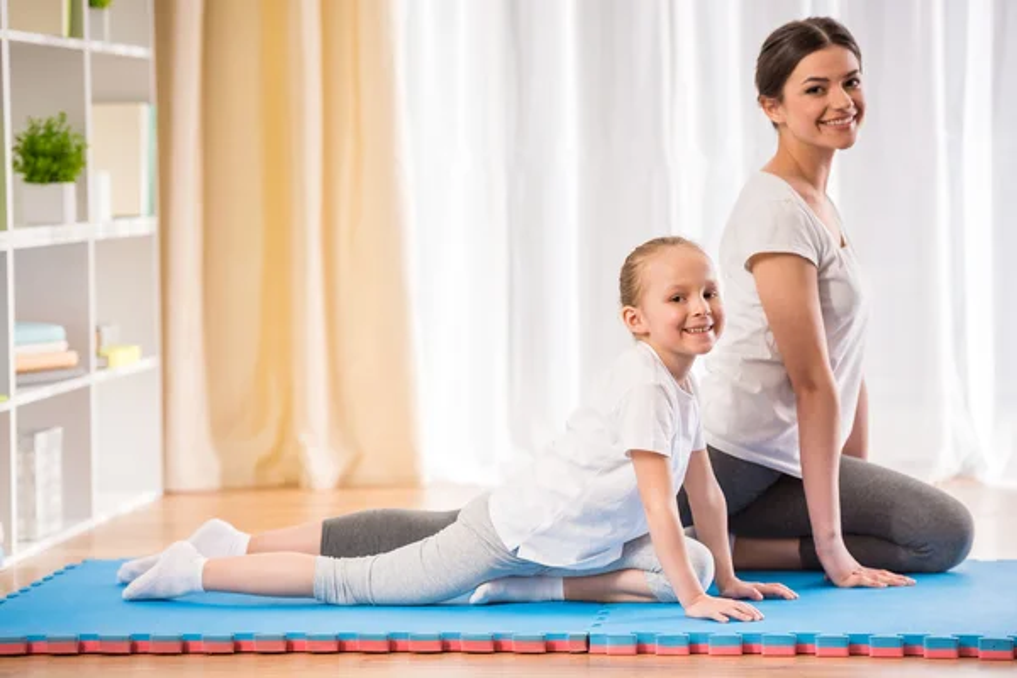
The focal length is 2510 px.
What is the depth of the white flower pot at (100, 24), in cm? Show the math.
Edge pixels: (99, 8), (98, 40)
Actual span ≈ 7.6 cm
Span in the image = √((99 - 98)² + (40 - 8)²) = 32 px
Depth = focal length × actual span / span in the image = 2510 × 7.6 / 32 = 596.1 cm
